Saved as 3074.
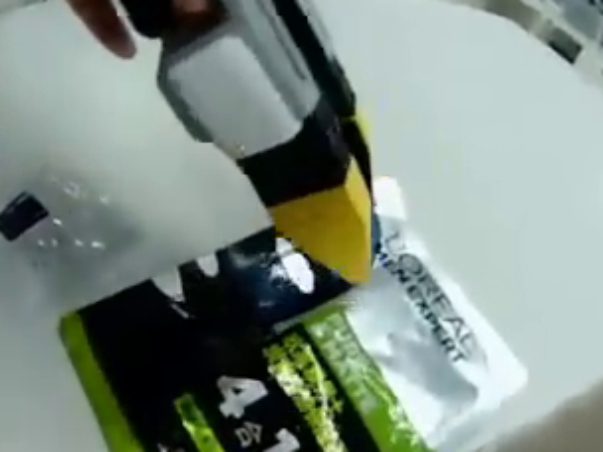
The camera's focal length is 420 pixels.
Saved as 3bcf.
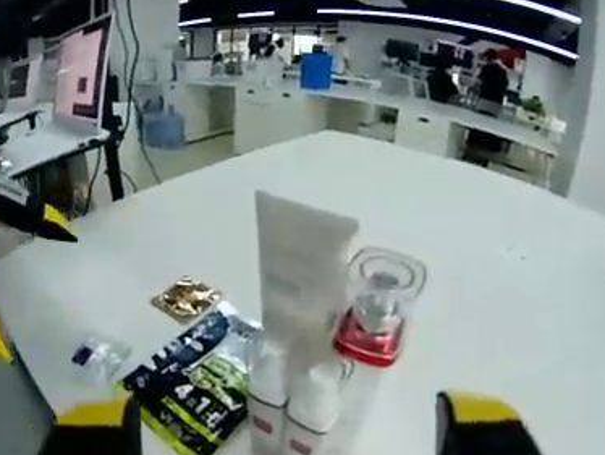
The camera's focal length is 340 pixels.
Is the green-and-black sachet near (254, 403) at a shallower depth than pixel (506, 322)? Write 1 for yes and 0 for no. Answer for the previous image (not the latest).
1
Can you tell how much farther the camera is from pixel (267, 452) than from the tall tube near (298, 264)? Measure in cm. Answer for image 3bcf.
3.2
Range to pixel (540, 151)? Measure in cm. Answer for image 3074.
33.9
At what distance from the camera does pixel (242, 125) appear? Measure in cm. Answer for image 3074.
9.2
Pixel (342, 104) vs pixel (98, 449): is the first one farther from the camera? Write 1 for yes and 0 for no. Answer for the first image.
1
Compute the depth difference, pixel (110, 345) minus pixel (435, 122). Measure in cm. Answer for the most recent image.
-185.7
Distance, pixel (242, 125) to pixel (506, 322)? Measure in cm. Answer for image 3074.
16.3
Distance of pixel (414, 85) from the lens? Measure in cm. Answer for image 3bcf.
319.0
